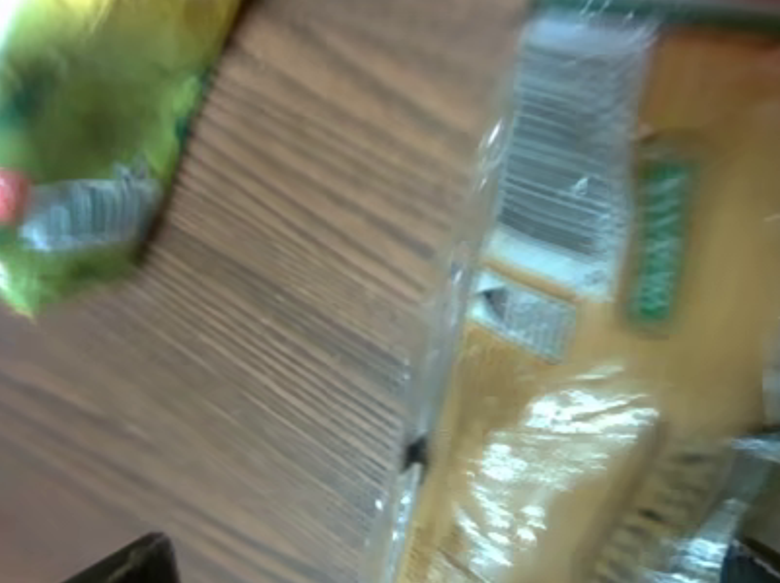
If a hook dragged the packet located at column 37, row 86 horizontally until it lined up with the picture's centre, would it move right or left?
Answer: right
If only the packet located at column 37, row 86 can be moved, which way, right or left, should it go in the camera image to line up with the gripper?
Answer: right
